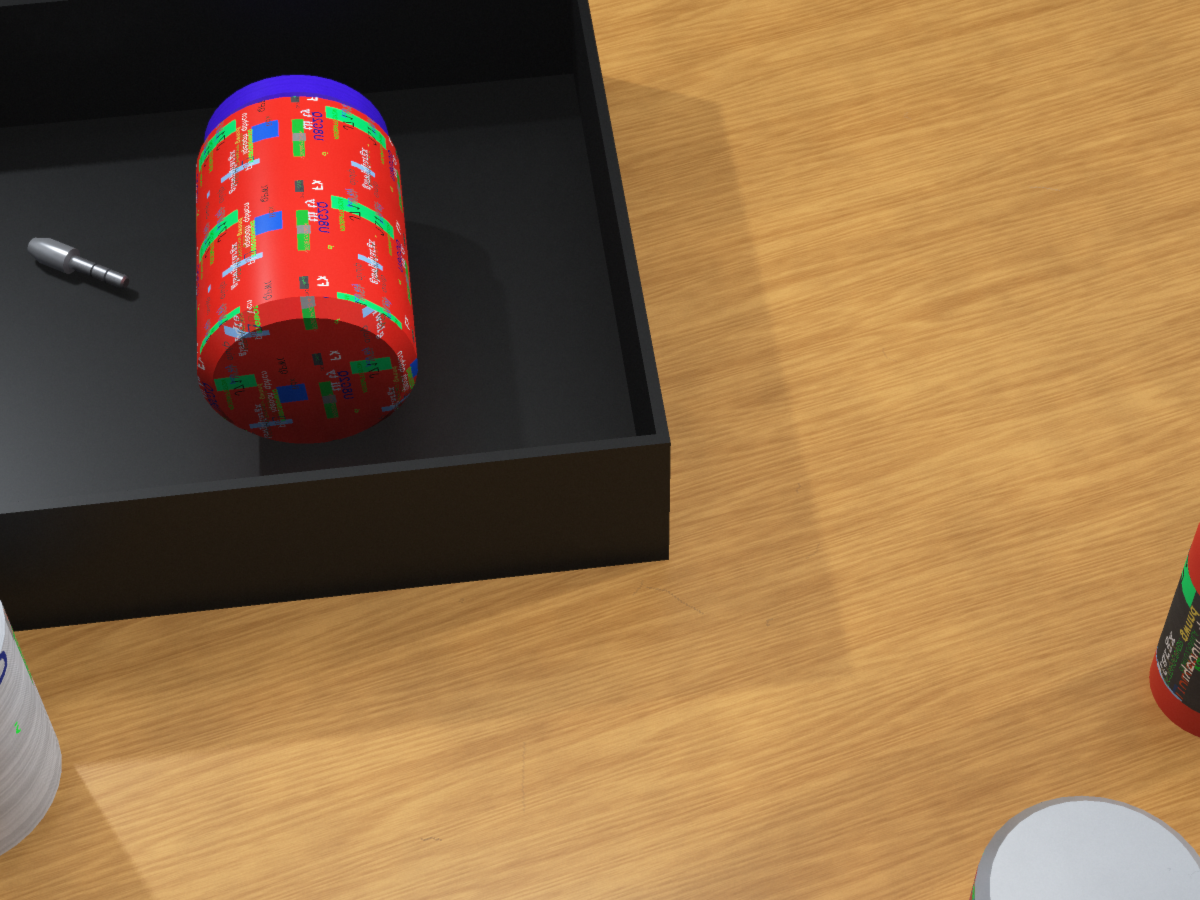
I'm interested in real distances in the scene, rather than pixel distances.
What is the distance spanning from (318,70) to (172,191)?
0.093m

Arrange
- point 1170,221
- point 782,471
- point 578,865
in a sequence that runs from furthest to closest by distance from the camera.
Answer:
point 1170,221 → point 782,471 → point 578,865

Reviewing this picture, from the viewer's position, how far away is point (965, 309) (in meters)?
0.941

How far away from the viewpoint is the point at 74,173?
1.001 m

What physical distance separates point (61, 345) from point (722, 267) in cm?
29.6

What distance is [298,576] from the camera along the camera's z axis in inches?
32.89

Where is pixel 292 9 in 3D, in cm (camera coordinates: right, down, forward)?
(-14.3, -20.5, 98.8)

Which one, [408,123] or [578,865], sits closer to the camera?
[578,865]

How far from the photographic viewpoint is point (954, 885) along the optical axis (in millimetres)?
764

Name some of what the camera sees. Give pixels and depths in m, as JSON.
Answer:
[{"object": "jar", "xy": [302, 263], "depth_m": 0.838}]

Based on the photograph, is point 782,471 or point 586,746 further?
point 782,471

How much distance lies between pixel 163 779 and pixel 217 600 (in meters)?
0.079

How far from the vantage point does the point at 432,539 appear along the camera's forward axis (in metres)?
0.828

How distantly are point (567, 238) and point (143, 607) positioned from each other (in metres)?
0.264

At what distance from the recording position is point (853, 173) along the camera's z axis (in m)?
0.997

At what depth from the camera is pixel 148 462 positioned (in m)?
0.890

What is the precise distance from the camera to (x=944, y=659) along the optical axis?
0.825 meters

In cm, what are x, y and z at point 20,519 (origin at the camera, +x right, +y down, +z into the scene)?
(-21.5, 2.6, 78.7)
